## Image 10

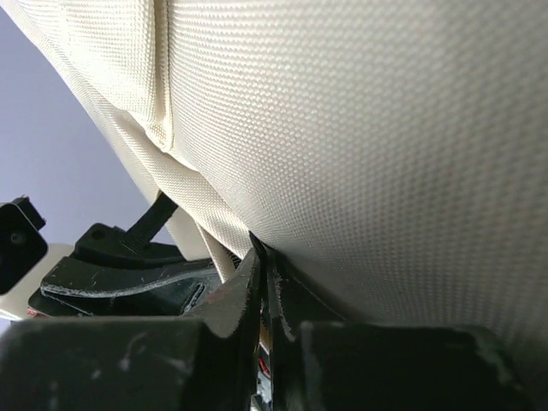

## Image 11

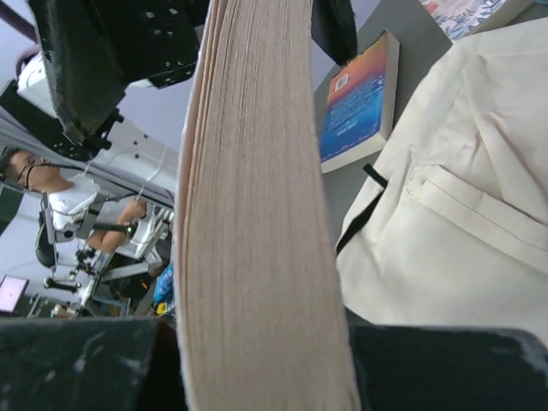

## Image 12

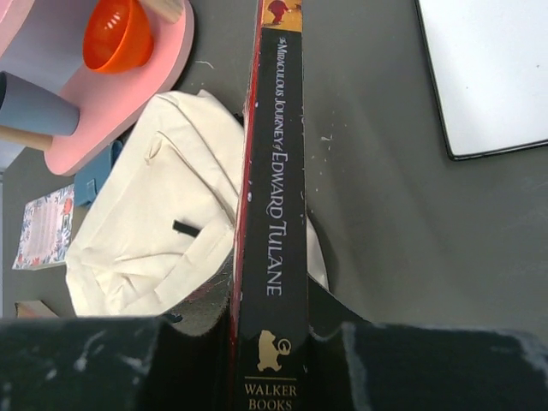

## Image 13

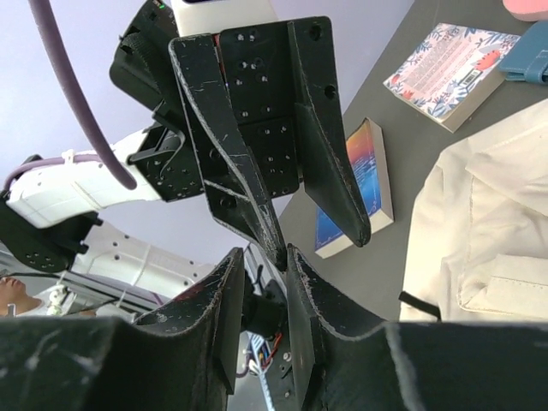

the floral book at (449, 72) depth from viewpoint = 47.2 centimeters
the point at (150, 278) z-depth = 47.4 centimeters
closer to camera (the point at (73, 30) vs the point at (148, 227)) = the point at (73, 30)
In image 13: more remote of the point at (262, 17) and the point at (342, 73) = the point at (342, 73)
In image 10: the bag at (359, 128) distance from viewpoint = 6.9 centimeters
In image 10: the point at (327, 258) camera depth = 10.5 centimeters
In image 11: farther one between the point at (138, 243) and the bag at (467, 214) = the point at (138, 243)
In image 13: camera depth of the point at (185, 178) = 30.3 centimeters
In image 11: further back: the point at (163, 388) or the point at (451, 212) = the point at (451, 212)
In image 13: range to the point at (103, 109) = 67.9 centimeters
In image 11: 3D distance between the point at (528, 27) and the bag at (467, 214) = 20.0 centimeters
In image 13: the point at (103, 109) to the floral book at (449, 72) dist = 63.2 centimeters
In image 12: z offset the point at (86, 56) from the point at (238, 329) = 37.6 centimeters
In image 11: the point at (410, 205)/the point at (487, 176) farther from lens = the point at (410, 205)
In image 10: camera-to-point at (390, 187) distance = 7.0 centimeters
